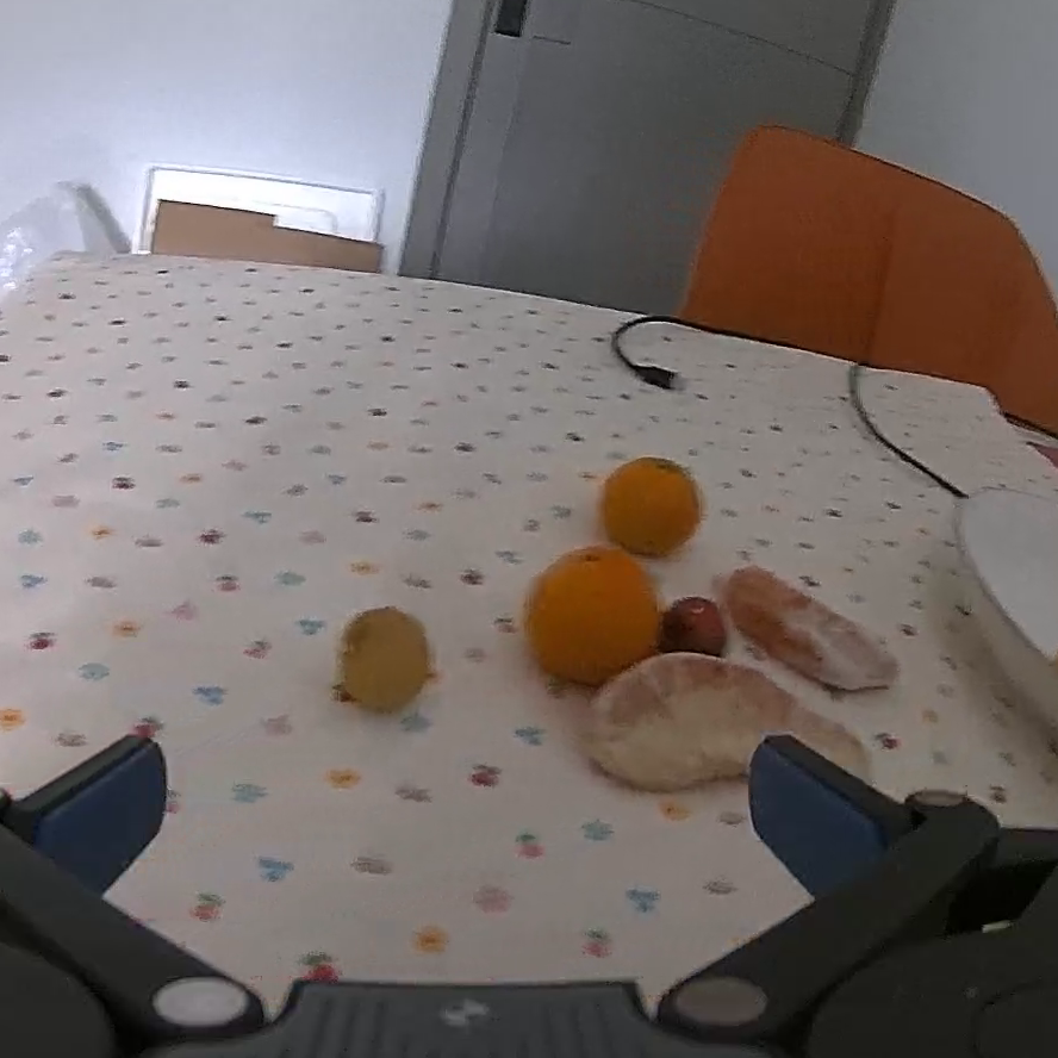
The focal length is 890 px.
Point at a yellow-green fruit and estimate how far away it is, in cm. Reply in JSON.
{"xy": [383, 648], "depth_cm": 23.4}
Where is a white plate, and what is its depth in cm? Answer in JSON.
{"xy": [1051, 567], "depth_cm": 37.1}
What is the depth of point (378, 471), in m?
0.348
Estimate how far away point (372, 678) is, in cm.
23.3
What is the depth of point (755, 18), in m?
1.497
